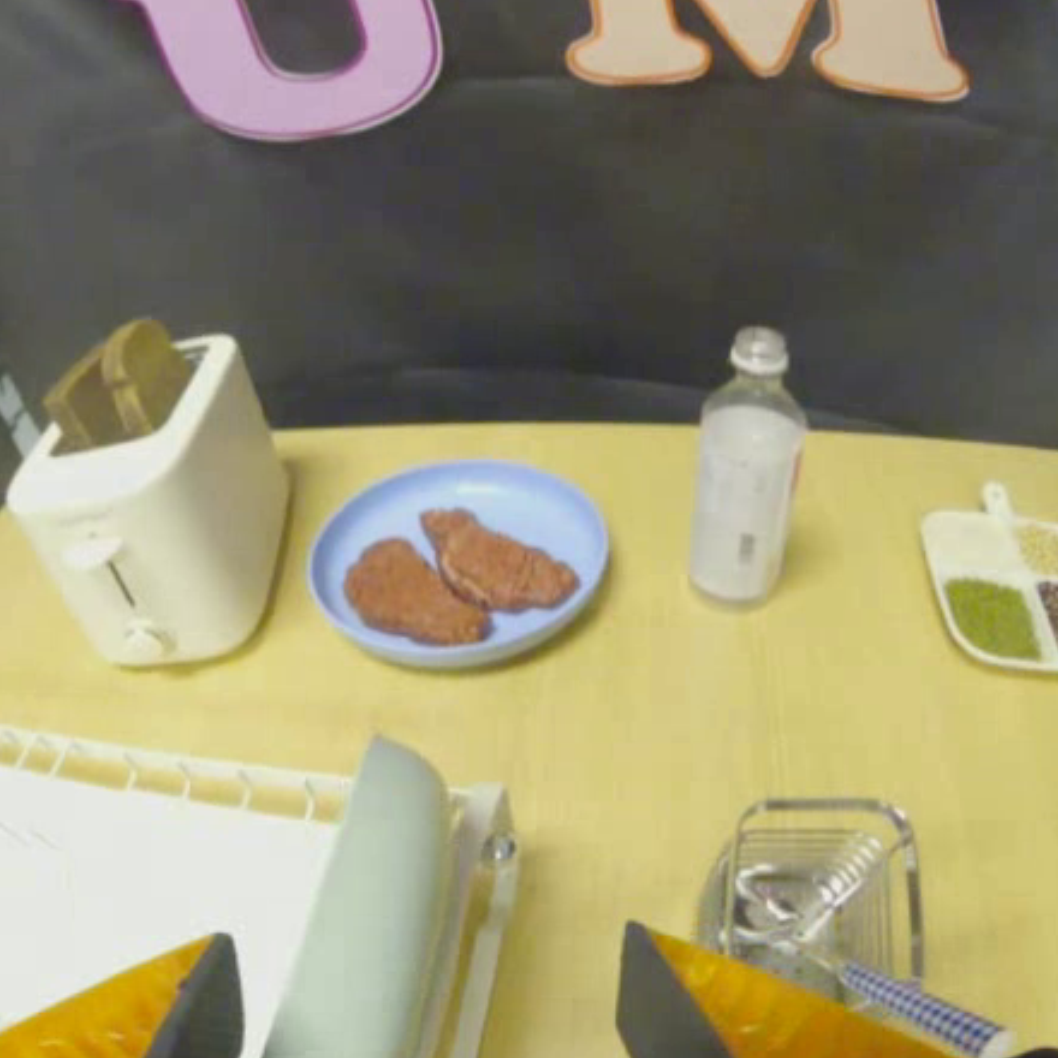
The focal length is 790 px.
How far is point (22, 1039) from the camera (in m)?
0.092
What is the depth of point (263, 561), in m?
0.563
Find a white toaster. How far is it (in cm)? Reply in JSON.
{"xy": [147, 515], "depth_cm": 44.6}
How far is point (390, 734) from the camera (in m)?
0.472
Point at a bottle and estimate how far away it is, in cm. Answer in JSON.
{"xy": [746, 419], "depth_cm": 40.4}
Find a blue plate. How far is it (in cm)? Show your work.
Pixel: (532, 508)
Edges: (308, 565), (604, 565)
Apparent span = 604 - 308 = 296 px
Actual span: about 21.3 cm
Depth = focal length * actual span / apparent span = 790 * 21.3 / 296 = 56.8 cm
